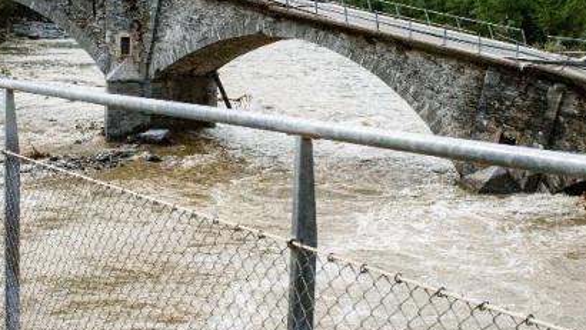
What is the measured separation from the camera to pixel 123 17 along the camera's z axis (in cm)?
3479

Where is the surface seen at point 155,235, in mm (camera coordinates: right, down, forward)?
(-1992, 1010, 15346)

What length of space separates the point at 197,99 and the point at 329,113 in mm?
6684

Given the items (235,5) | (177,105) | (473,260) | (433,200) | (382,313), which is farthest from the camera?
(235,5)

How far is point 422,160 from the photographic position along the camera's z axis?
84.6 feet

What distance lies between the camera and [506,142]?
22662 mm

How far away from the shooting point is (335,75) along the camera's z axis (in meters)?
41.8

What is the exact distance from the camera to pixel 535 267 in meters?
15.1

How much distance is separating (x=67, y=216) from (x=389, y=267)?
5.71 meters

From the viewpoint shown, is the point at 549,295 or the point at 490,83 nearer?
the point at 549,295

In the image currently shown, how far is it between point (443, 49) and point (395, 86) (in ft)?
6.75

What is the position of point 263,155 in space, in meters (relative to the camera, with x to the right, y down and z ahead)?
(-0.74, -0.25, 26.65)

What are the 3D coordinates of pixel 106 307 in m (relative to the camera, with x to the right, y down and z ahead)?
(-2.24, 1.71, 12.76)

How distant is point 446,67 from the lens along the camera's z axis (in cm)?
2410

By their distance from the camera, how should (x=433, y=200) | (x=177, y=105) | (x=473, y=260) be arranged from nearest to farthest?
(x=177, y=105) → (x=473, y=260) → (x=433, y=200)

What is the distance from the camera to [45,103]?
1476 inches

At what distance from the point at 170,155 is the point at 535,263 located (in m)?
13.9

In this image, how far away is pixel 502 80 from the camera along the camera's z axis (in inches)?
901

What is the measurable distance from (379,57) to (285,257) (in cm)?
1212

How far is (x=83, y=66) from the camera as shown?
48338 millimetres

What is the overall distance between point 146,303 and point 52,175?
10.4 metres

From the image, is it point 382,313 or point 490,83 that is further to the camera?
point 490,83

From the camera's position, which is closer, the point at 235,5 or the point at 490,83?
the point at 490,83
